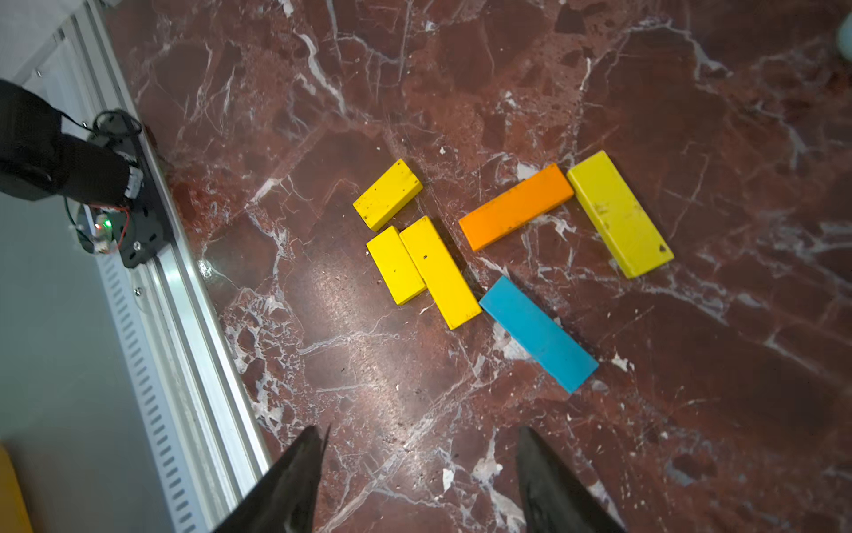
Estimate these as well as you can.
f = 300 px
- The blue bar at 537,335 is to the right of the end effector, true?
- yes
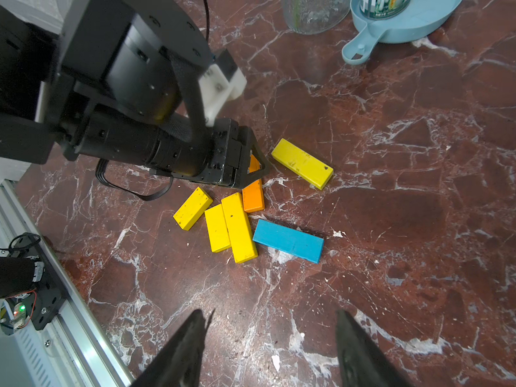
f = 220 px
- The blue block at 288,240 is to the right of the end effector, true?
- yes
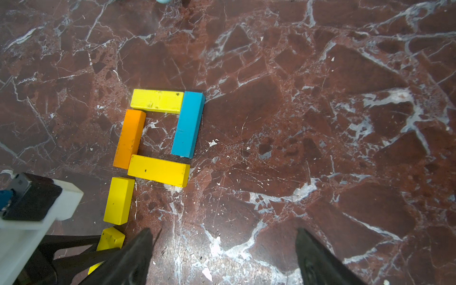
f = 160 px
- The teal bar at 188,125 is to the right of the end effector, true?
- no
